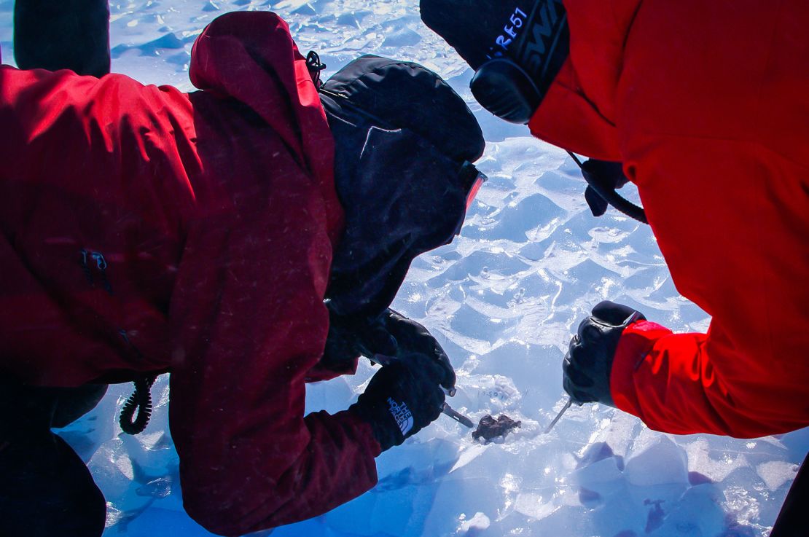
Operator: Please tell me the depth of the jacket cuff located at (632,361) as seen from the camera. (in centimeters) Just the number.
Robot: 105.5
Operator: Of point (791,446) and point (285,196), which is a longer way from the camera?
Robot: point (791,446)
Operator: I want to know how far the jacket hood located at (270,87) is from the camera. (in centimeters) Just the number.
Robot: 87.8
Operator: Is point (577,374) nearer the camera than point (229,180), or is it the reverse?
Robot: point (229,180)
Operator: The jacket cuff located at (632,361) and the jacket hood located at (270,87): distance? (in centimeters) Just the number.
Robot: 61.8
